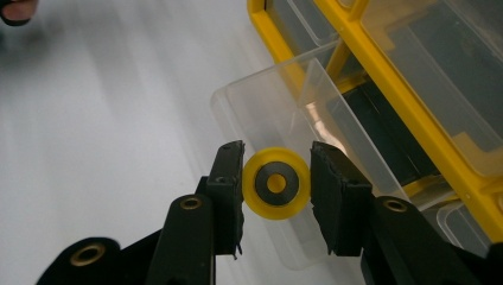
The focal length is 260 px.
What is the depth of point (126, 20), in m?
0.320
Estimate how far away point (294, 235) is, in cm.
13.9
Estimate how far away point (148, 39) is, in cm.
31.0
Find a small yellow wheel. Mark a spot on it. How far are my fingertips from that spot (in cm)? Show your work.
Where the fingertips would meet: at (271, 157), depth ~ 11.2 cm
Small yellow wheel: at (277, 182), depth ~ 8.8 cm
Ahead = object depth - fingertip depth = 8.8 - 11.2 = -2.4 cm
Right of the fingertips ~ 0.0 cm
Down from the fingertips ~ 0.7 cm
Total distance = sqrt(ahead**2 + right**2 + down**2) = sqrt((-2.4)**2 + 0.0**2 + 0.7**2) = 2.5 cm
